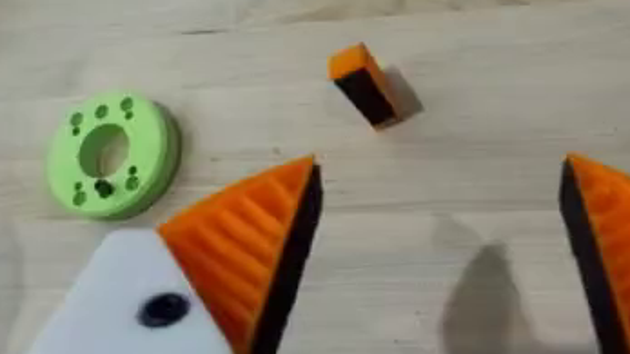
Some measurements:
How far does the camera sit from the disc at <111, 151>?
48.9 centimetres
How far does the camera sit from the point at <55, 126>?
51.6 centimetres
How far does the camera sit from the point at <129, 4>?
52.3 centimetres
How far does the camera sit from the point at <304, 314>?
41.4 centimetres
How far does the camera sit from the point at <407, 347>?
38.7 centimetres
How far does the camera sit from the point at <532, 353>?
36.2 centimetres
